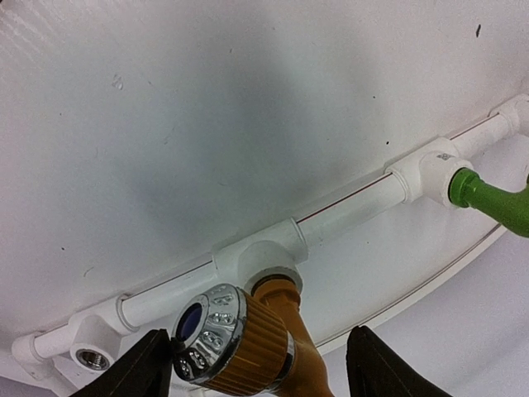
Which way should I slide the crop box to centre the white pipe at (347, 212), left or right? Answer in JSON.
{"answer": "right"}

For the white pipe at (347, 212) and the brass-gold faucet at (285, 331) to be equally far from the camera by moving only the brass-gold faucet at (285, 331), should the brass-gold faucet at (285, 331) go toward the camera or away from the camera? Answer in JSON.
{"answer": "away from the camera"}

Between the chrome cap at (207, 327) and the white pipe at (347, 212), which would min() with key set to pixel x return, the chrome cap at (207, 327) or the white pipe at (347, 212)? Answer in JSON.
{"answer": "the chrome cap"}

